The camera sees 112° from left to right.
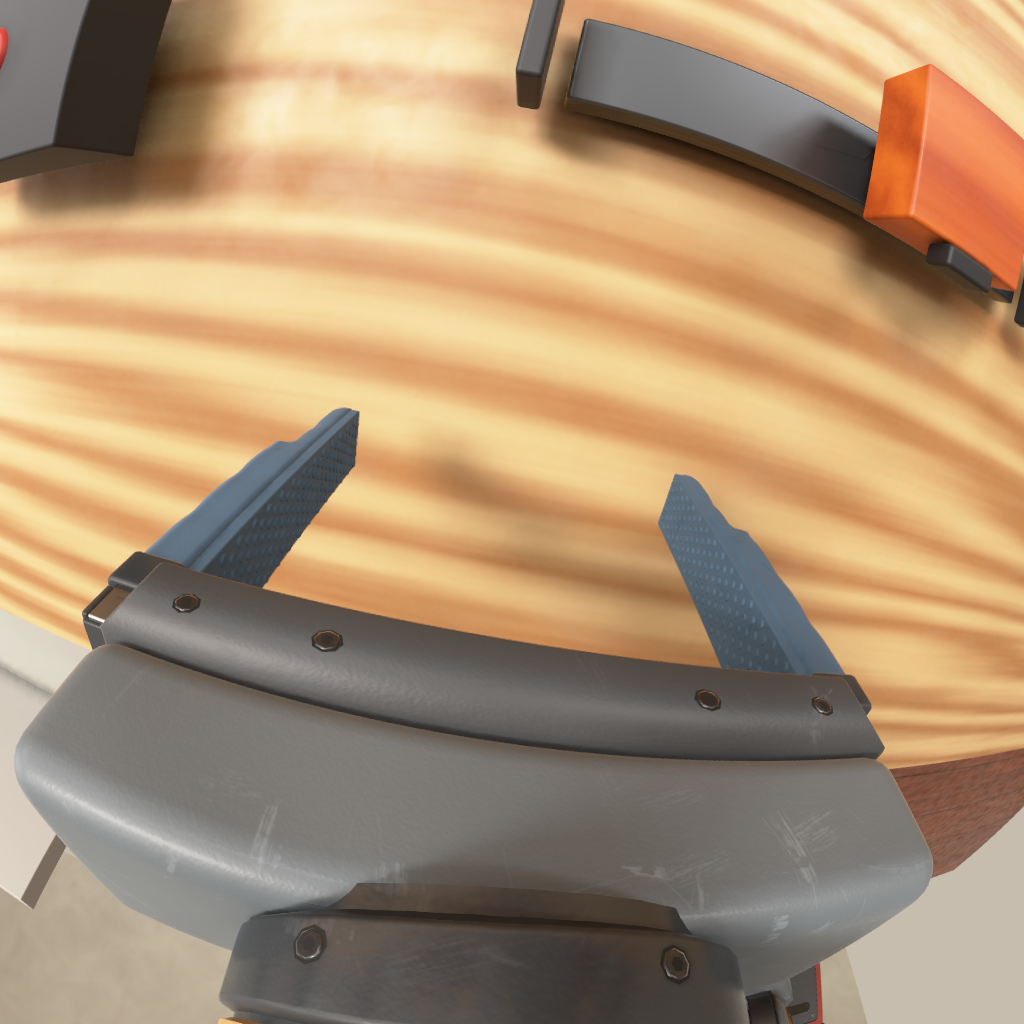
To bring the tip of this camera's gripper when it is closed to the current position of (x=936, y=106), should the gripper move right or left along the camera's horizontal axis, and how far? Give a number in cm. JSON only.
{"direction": "right", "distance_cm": 16.3}

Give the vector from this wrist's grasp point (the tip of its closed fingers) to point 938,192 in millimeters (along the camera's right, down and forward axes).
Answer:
(163, -105, -82)

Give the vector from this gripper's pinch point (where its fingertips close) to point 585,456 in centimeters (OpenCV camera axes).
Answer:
(3.8, -1.2, 6.6)

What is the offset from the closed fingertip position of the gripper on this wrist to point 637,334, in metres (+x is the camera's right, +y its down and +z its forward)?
(0.061, -0.070, 0.036)

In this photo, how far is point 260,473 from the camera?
0.13 metres

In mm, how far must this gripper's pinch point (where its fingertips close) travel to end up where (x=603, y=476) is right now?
85

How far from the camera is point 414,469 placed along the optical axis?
0.914 feet

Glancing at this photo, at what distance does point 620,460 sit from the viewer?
10.77 inches

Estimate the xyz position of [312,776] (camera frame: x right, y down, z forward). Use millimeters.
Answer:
(-22, 29, 50)

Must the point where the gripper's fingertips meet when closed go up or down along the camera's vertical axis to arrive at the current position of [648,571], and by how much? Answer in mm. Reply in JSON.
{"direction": "down", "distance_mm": 53}

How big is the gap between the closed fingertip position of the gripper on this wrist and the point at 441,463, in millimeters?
80

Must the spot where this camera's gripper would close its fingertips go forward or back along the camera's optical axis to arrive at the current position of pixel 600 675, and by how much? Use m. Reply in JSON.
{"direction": "back", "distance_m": 0.132}

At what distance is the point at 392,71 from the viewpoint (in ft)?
0.61

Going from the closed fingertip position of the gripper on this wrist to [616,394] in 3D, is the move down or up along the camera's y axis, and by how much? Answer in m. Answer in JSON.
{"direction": "up", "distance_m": 0.042}

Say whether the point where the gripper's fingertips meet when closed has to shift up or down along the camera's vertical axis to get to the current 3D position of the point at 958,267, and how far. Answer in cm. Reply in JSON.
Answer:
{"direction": "up", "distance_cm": 7.8}

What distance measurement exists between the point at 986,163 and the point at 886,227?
0.06 meters

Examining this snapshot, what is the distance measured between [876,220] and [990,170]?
6.4cm

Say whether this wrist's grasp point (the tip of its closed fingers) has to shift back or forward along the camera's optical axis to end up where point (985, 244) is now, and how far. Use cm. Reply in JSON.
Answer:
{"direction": "back", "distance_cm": 7.7}

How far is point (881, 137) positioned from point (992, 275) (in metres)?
0.07

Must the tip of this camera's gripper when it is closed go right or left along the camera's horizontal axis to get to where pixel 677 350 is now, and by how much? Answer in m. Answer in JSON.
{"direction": "right", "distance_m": 0.083}
